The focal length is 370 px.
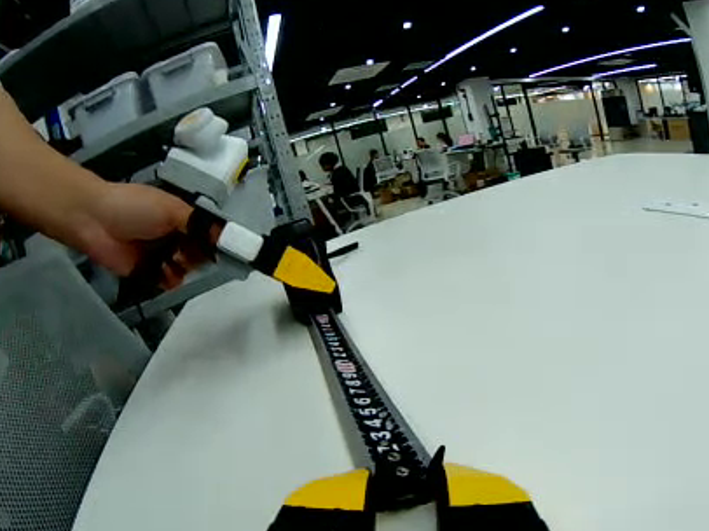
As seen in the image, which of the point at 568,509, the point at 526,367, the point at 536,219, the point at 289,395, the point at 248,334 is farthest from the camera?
the point at 536,219

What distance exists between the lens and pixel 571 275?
238 millimetres

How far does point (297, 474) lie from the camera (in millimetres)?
144

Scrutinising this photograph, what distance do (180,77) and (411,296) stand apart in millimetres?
1247

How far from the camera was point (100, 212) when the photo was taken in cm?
25.3

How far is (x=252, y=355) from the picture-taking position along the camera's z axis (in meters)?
0.290

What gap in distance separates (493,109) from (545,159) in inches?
55.44

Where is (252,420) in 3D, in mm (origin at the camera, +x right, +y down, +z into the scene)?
(-62, 88, 197)

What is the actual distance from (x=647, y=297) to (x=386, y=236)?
0.413 m

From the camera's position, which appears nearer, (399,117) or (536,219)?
(536,219)

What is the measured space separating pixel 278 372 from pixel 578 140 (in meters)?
6.055

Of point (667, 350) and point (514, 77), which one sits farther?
point (514, 77)

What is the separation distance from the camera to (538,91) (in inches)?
198.42

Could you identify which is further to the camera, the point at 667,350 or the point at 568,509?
the point at 667,350

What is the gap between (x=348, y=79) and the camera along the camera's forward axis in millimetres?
5424

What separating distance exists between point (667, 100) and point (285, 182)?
644.6 cm

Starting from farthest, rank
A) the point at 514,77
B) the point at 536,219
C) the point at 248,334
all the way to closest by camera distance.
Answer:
the point at 514,77 → the point at 536,219 → the point at 248,334

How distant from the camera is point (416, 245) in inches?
17.87

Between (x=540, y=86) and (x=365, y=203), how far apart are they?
3.597m

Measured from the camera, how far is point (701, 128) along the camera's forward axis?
304.0cm

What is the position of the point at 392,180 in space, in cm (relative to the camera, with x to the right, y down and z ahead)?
(58.1, -137.1, 584.3)

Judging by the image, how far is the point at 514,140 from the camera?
4983 millimetres

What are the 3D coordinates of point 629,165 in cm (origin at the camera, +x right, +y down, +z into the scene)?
(59.0, -23.8, 62.5)
